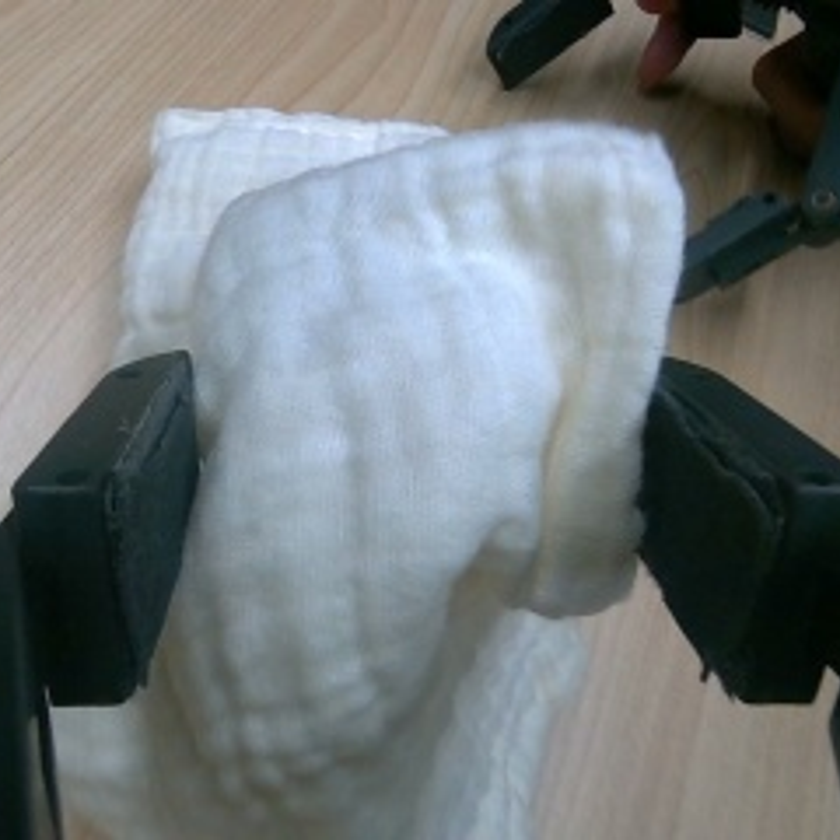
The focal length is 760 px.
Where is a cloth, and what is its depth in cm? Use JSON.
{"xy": [407, 278], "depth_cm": 8.8}
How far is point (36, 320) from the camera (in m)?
0.182
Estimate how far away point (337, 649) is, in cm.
8.5
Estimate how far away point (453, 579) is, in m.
0.085
